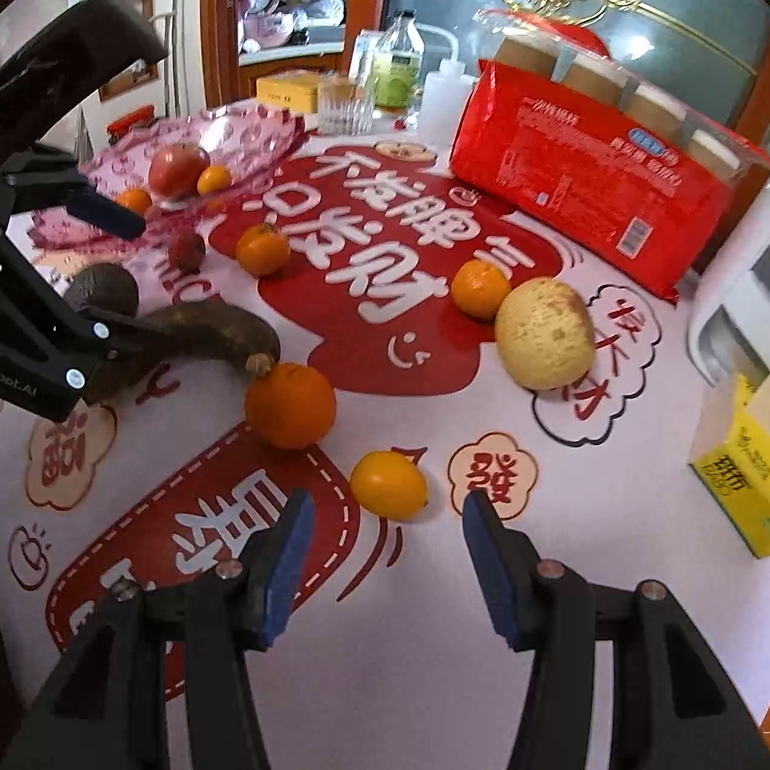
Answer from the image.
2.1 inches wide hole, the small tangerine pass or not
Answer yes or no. Yes
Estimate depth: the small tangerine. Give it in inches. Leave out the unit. 6.3
